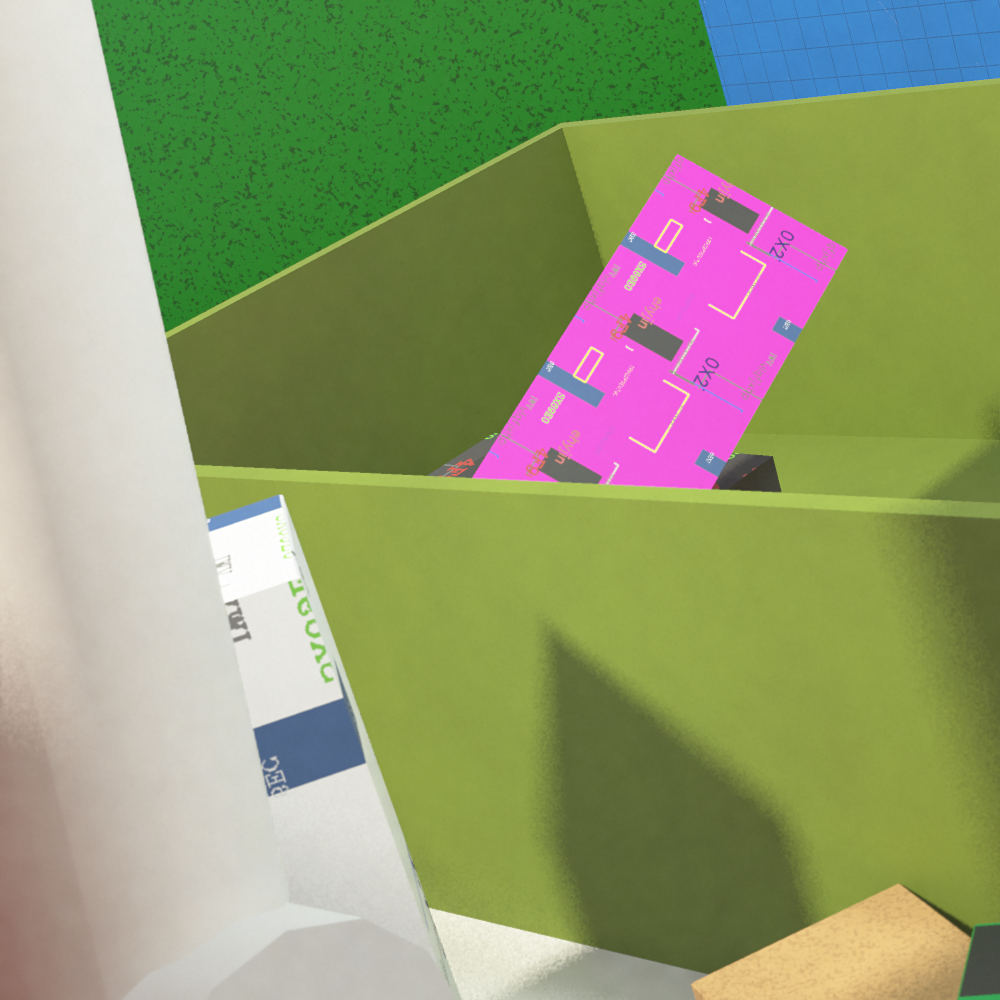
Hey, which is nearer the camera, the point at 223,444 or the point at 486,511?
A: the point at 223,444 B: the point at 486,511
B
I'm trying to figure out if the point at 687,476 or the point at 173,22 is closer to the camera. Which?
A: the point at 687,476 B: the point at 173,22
A
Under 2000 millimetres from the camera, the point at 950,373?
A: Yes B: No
A
